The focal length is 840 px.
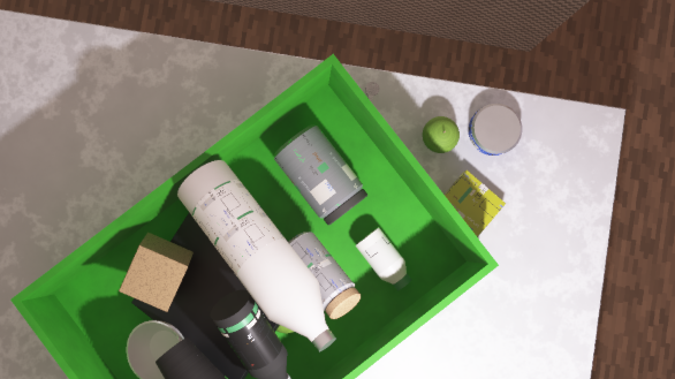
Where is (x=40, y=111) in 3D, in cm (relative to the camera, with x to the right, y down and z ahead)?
(-50.3, -13.3, 141.1)

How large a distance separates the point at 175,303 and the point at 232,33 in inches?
42.46

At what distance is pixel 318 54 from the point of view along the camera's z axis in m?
2.248

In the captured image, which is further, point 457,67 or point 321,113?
point 457,67

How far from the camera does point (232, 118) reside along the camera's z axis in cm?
142.4

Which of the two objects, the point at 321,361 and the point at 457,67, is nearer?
the point at 321,361

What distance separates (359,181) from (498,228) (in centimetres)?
25.6

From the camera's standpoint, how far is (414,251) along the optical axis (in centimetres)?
141.9

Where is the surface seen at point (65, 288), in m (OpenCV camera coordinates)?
(-0.454, 0.165, 1.391)

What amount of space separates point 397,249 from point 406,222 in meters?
0.046

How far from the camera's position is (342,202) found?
4.373 ft

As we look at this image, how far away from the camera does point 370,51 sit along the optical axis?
7.397ft

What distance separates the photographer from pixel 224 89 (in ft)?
4.679

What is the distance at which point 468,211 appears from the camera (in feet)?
4.597

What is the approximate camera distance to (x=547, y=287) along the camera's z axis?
4.684 feet

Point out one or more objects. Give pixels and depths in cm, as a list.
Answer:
- jar [326, 274]: 122.2 cm
- bowl [150, 349]: 135.6 cm
- bottle [384, 258]: 136.7 cm

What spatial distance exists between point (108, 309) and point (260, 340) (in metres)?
0.311
